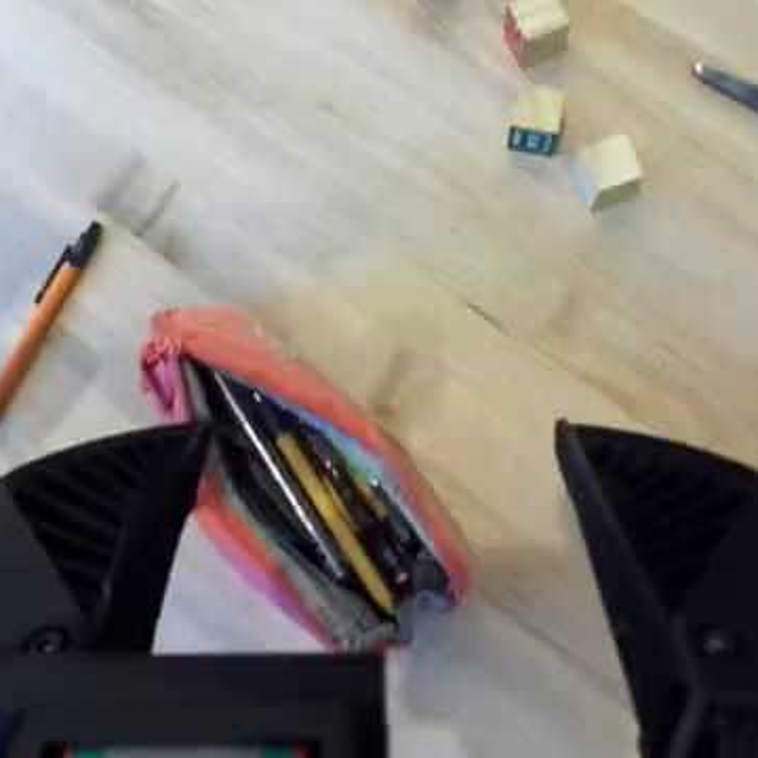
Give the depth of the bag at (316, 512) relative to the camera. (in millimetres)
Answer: 413 millimetres
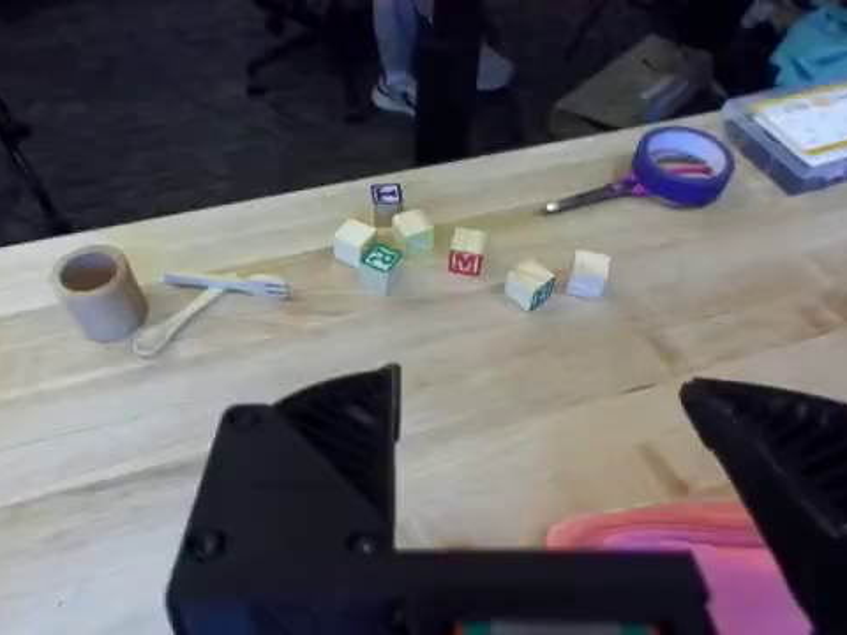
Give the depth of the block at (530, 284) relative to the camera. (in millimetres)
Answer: 540 millimetres
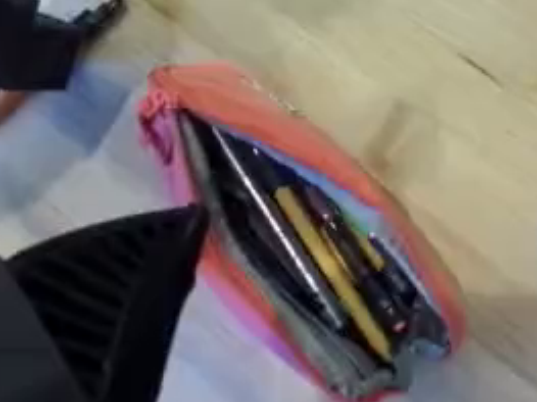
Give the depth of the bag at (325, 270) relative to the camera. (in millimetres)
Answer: 406 millimetres
